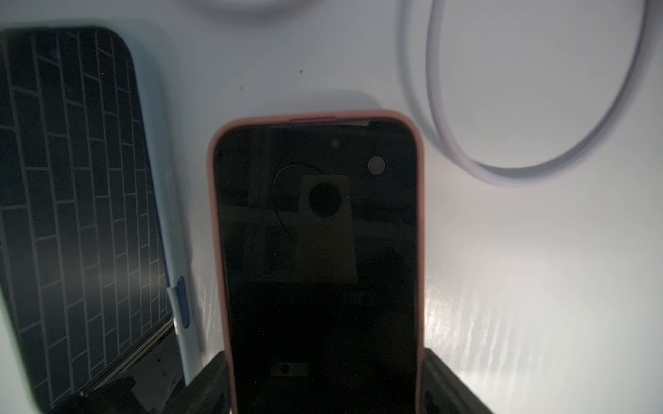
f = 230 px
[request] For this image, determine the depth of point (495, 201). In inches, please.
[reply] 3.7 in
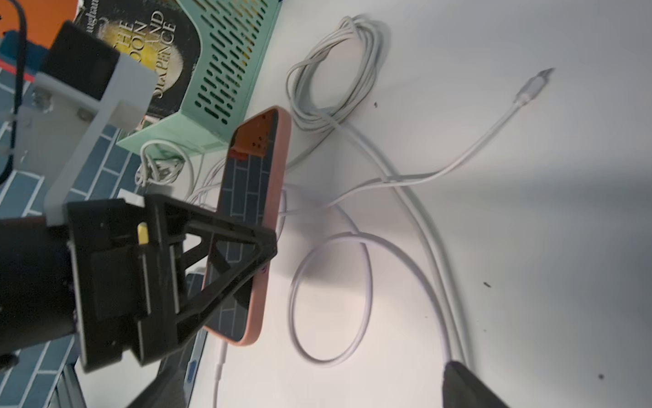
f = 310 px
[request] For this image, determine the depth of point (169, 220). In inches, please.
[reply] 5.4 in
